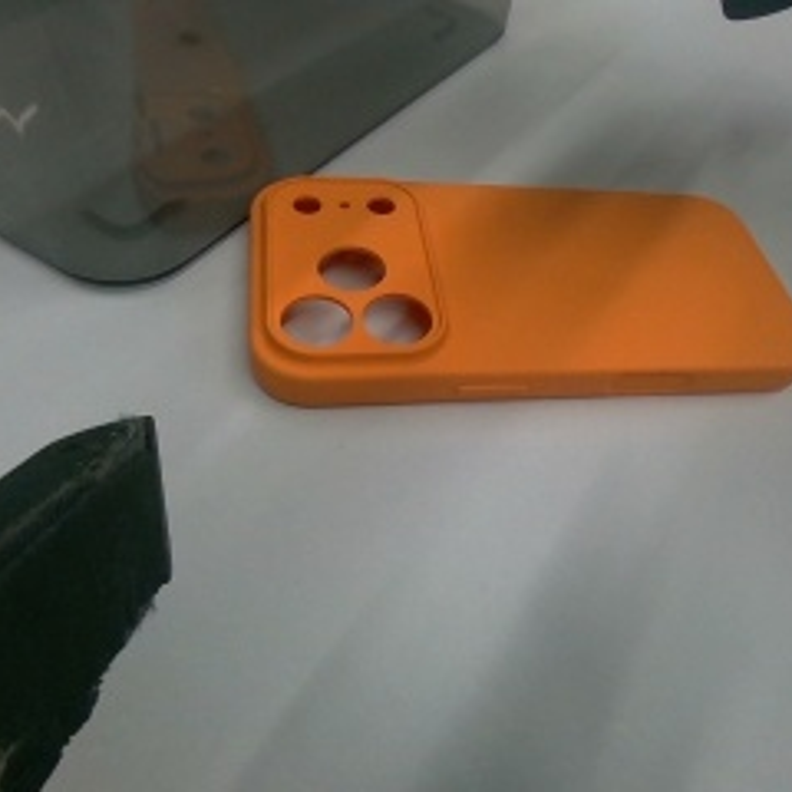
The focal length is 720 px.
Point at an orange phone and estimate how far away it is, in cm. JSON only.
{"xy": [443, 292], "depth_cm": 18.5}
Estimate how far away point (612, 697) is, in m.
0.141
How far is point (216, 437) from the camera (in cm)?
16.3
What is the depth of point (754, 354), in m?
0.192
